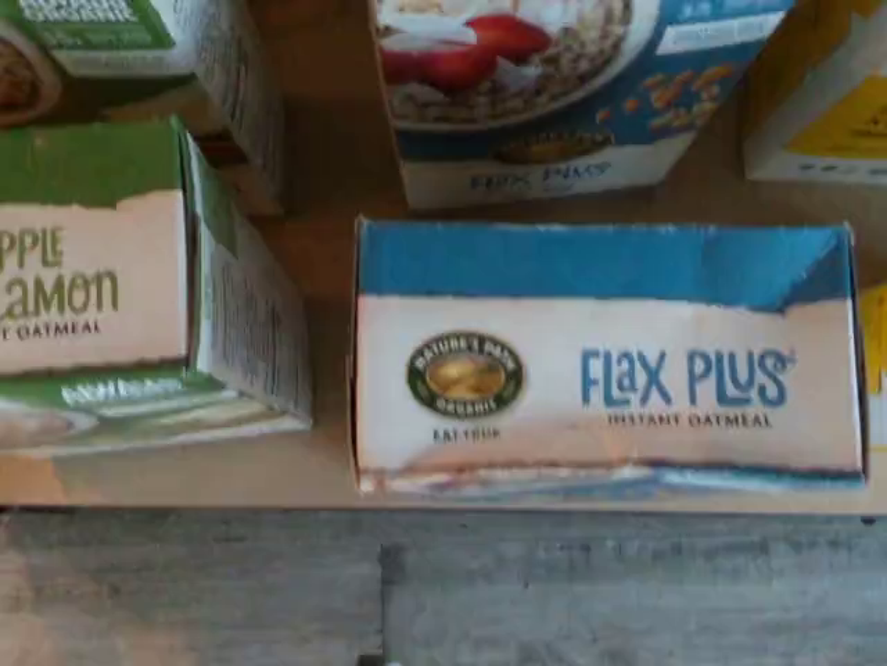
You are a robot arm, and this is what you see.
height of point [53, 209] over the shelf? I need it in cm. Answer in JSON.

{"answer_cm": 20.0}

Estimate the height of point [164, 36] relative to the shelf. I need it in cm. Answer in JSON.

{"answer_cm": 16.7}

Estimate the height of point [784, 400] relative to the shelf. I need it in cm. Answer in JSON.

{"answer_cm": 20.0}

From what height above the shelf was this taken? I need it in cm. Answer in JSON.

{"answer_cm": 40.3}

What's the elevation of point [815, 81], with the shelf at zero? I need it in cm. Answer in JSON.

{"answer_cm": 8.7}

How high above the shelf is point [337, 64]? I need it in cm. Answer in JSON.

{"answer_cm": 0.0}

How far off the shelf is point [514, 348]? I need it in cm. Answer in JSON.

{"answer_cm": 19.8}

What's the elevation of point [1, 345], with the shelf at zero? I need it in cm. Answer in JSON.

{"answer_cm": 20.3}

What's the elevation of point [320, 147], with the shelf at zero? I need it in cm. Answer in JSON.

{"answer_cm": 0.0}

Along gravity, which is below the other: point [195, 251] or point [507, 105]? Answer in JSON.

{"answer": "point [507, 105]"}

